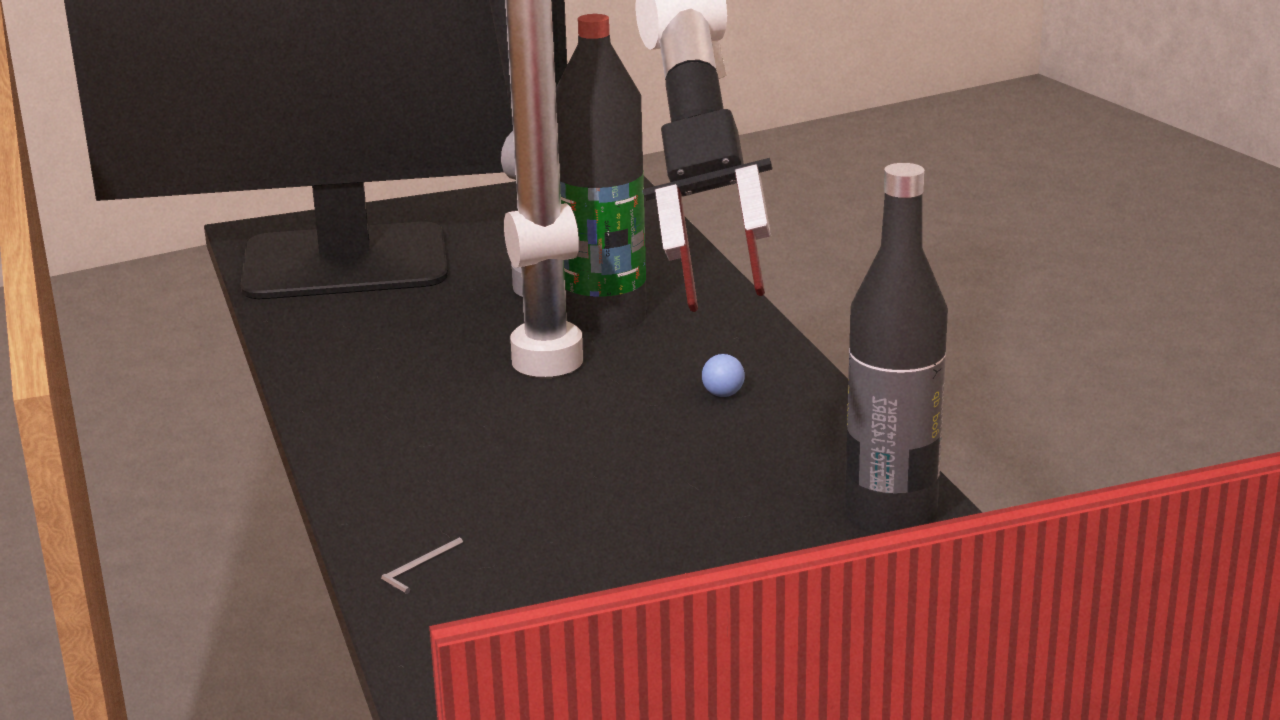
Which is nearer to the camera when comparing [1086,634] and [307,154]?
[1086,634]

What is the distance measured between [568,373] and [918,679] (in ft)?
2.590

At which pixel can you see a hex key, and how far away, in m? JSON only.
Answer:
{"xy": [416, 563], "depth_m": 1.498}

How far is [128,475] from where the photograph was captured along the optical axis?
358.7 centimetres

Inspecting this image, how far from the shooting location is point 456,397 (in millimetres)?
1768

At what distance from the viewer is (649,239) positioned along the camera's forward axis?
6.922 ft

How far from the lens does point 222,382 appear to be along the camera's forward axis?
3938 millimetres

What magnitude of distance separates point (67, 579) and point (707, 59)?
61.2cm

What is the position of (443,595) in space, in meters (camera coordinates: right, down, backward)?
(-0.153, 0.183, -1.462)

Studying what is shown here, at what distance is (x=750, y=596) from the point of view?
100.3 centimetres

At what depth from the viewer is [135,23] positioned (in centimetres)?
192.2

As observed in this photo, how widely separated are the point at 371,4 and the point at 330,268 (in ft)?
0.944

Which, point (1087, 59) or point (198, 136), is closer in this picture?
point (198, 136)

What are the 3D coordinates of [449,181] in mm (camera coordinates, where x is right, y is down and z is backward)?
(-495, -464, -4891)

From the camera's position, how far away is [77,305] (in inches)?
169.98

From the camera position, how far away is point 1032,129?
5.254 meters

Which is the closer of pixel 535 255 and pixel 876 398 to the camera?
pixel 876 398

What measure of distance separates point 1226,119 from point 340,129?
3625 millimetres
